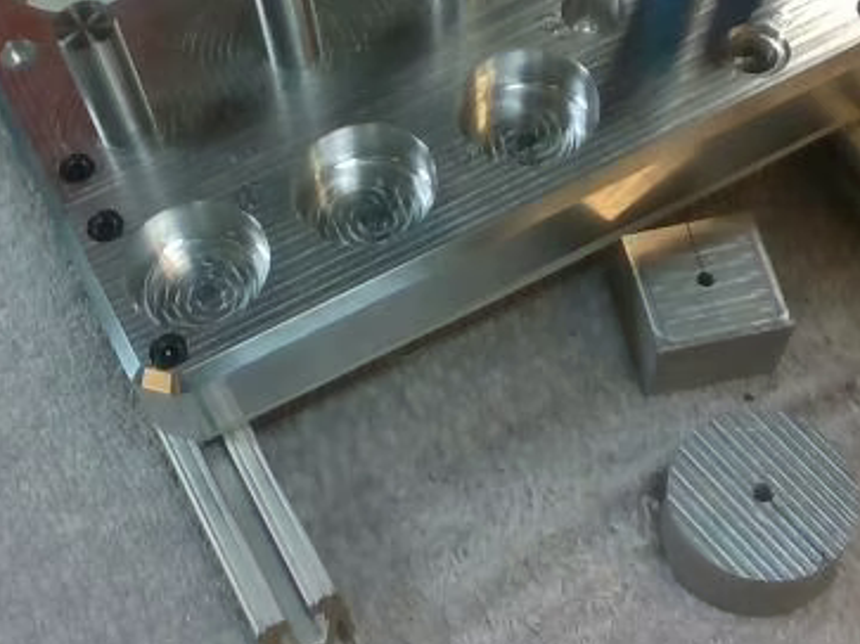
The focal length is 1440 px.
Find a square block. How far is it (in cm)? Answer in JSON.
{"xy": [702, 306], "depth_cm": 40.8}
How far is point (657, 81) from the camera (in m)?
0.410
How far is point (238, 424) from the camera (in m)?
0.406
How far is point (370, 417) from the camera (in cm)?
43.2
